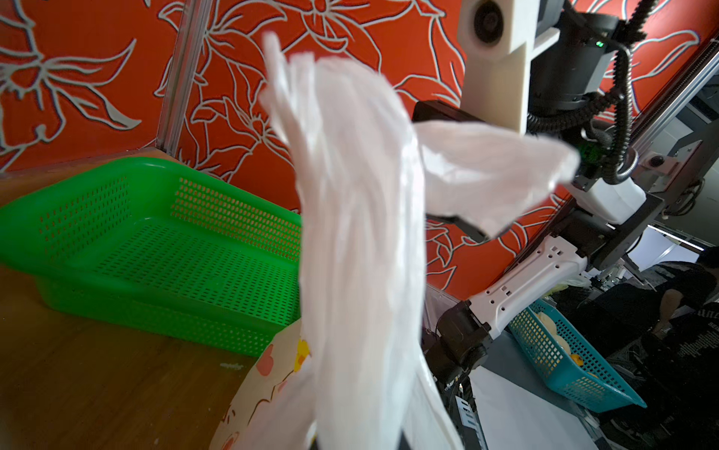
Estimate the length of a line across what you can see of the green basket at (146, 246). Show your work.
Actual size ≈ 25.1 cm
Edge pixels: (134, 327), (173, 162)
Apparent size = √((173 − 134)² + (327 − 162)²) = 170 px
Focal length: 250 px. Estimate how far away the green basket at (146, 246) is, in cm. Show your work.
Distance from the camera = focal length × actual size / apparent size = 250 × 25.1 / 170 = 36.9 cm
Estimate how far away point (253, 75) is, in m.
0.607
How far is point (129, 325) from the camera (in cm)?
29.3
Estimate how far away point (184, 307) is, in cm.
25.9
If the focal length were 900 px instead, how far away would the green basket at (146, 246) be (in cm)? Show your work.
Distance from the camera = focal length × actual size / apparent size = 900 × 25.1 / 170 = 132.9 cm
